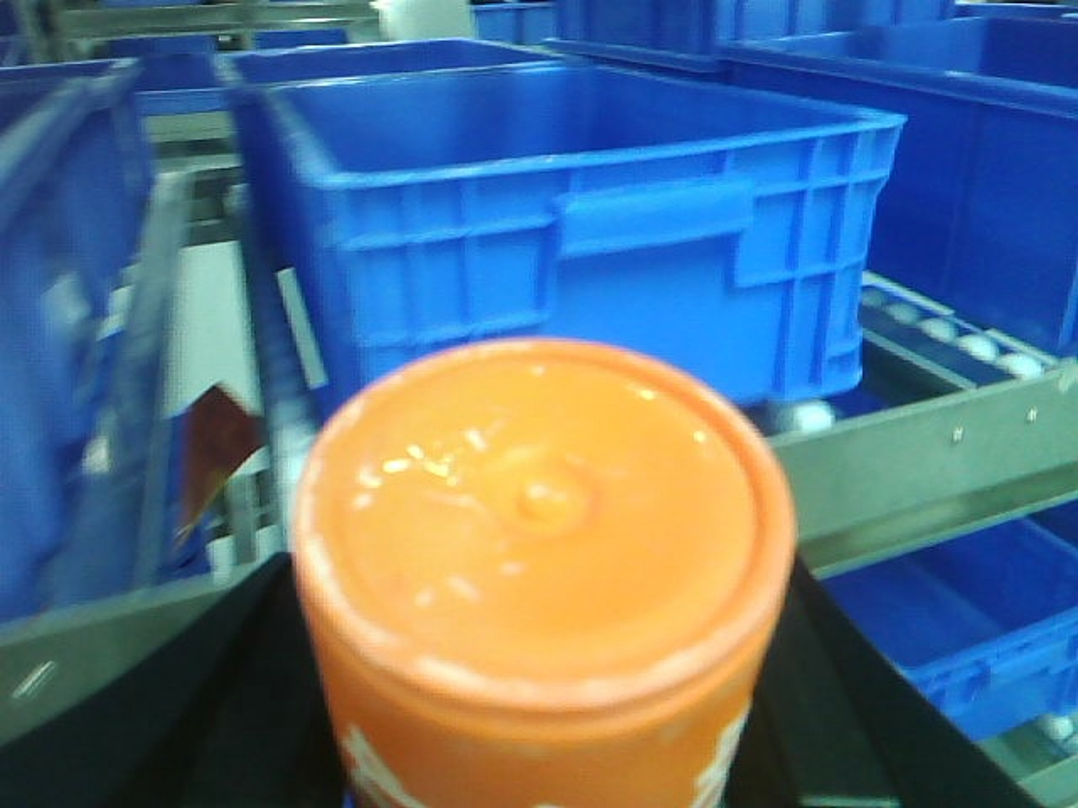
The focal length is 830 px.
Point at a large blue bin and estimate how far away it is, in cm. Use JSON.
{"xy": [1004, 584], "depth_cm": 89.4}
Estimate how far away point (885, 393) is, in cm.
59.8
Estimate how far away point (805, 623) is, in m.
0.093
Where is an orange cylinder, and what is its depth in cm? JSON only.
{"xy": [544, 529], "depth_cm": 8.3}
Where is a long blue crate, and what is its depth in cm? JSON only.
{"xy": [676, 219], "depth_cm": 42.7}
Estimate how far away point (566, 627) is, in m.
0.074
